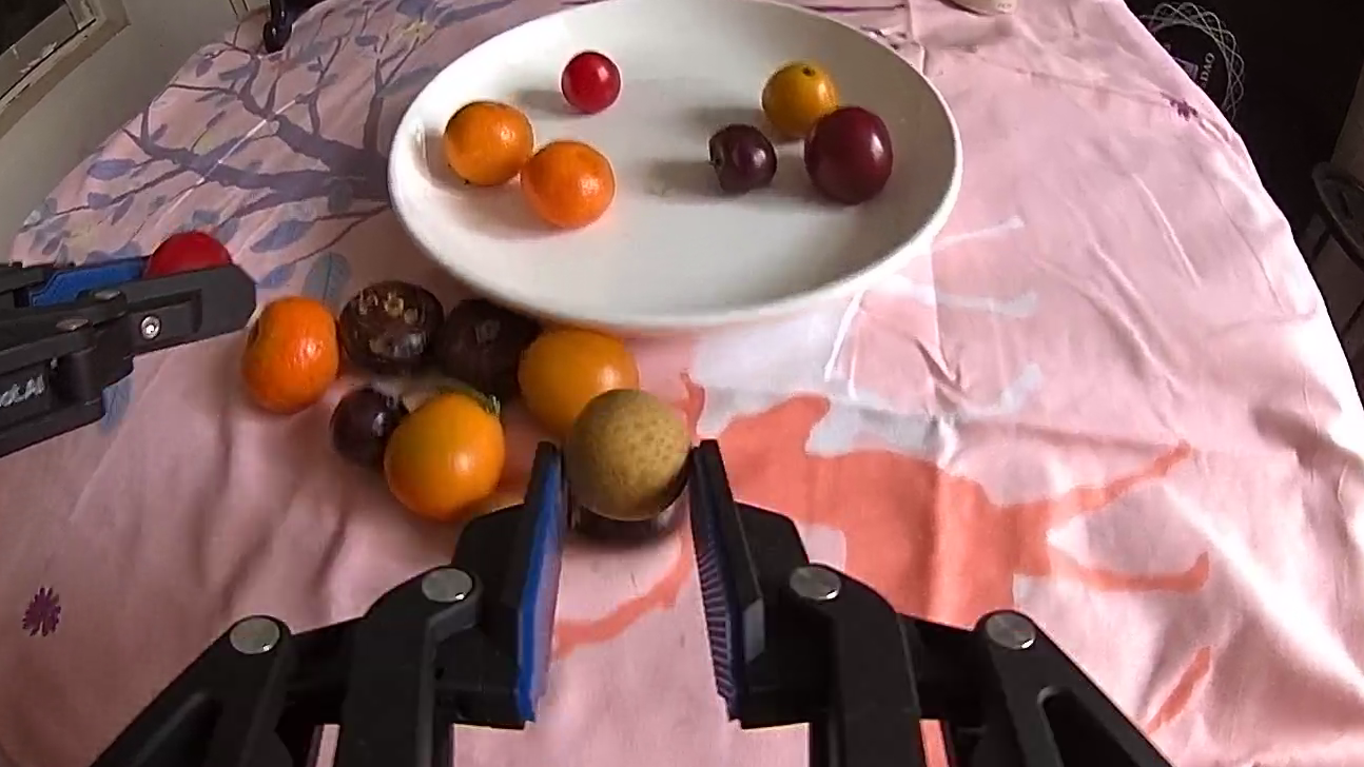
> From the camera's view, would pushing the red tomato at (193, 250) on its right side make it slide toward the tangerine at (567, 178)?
no
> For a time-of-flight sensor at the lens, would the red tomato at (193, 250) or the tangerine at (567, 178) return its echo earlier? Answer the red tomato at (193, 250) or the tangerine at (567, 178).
the red tomato
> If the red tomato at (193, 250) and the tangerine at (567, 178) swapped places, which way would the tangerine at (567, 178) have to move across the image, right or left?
left
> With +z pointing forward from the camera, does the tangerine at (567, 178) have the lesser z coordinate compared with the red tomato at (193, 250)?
no
